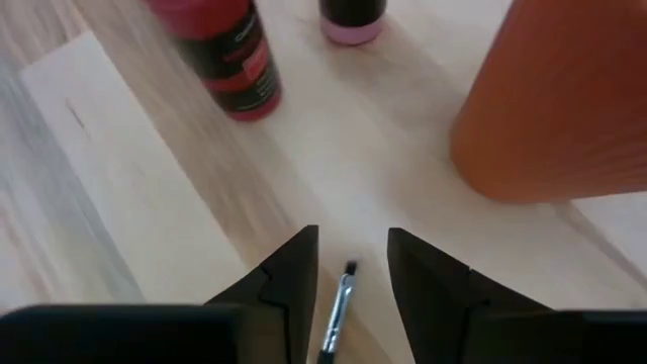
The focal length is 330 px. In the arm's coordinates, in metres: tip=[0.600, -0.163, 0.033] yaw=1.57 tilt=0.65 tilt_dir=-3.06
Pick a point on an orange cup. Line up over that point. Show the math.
Orange cup: pixel (561, 96)
Going straight down, the gripper lands at: (353, 249)
Error right in the image ≈ 0.044 m
Error up in the image ≈ 0.025 m
Image right, in the arm's axes = (cos(yaw), sin(yaw)) = (cos(1.57), sin(1.57)) = (0.001, 1.000)
Image up, in the arm's axes = (-sin(yaw), cos(yaw)) = (-1.000, 0.001)
Move = error right × image right + error up × image up = 0.044 × (0.001, 1.000) + 0.025 × (-1.000, 0.001) = (-0.025, 0.044) m
Target = tip + move = (0.600, -0.163) + (-0.025, 0.044) = (0.575, -0.119) m
Distance to move = √((-0.025)² + 0.044²) = 0.051 m
Already lined up (within 0.02 m)? 0.051 ≥ 0.02, so no
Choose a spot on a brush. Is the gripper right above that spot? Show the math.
Brush: pixel (339, 310)
Going straight down, the gripper lands at: (353, 249)
Error right in the image ≈ -0.006 m
Error up in the image ≈ -0.026 m
Image right, in the arm's axes = (cos(yaw), sin(yaw)) = (cos(1.57), sin(1.57)) = (0.001, 1.000)
Image up, in the arm's axes = (-sin(yaw), cos(yaw)) = (-1.000, 0.001)
Move = error right × image right + error up × image up = -0.006 × (0.001, 1.000) + (-0.026) × (-1.000, 0.001) = (0.026, -0.006) m
Target = tip + move = (0.600, -0.163) + (0.026, -0.006) = (0.626, -0.169) m
Distance to move = √(0.026² + (-0.006)²) = 0.027 m
Lined up (within 0.02 m)? 0.027 ≥ 0.02, so no
